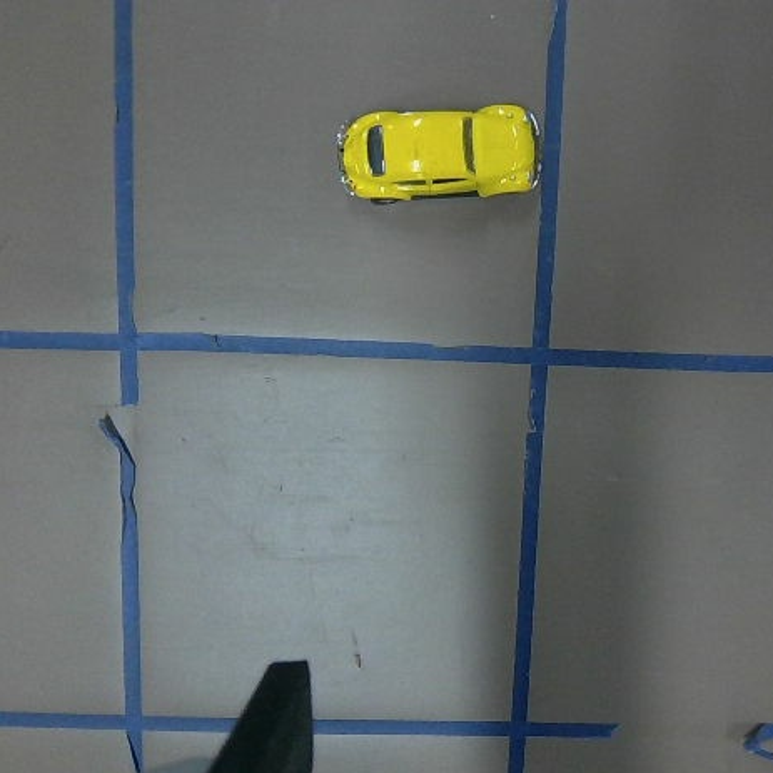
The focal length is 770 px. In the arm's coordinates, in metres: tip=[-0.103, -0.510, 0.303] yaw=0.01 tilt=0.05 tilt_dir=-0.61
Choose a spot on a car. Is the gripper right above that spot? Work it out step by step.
Car: at (394, 154)
Where the gripper would land: (481, 429)
Error right in the picture ≈ -0.045 m
Error up in the picture ≈ 0.155 m
Picture right, in the arm's axes = (cos(yaw), sin(yaw)) = (cos(0.01), sin(0.01)) = (1.000, 0.010)
Picture up, in the arm's axes = (-sin(yaw), cos(yaw)) = (-0.010, 1.000)
Move = error right * picture right + error up * picture up = -0.045 * (1.000, 0.010) + 0.155 * (-0.010, 1.000) = (-0.047, 0.155) m
Goal = tip + move = (-0.103, -0.510) + (-0.047, 0.155) = (-0.150, -0.355) m
Distance to move = sqrt((-0.047)^2 + 0.155^2) = 0.162 m
Lined up (within 0.02 m)? 0.162 >= 0.02, so no
